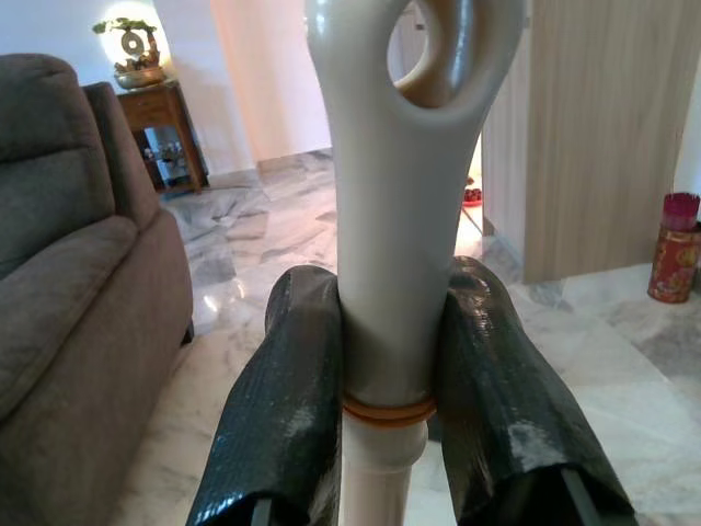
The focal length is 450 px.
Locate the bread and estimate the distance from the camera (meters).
I can't tell, because I don't see any bread.
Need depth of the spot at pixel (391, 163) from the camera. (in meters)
Approximately 0.063 meters.
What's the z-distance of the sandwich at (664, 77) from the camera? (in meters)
I don't see any sandwich in this image.
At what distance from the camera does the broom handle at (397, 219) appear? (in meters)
The camera is 0.068 meters from the broom handle at (397, 219).
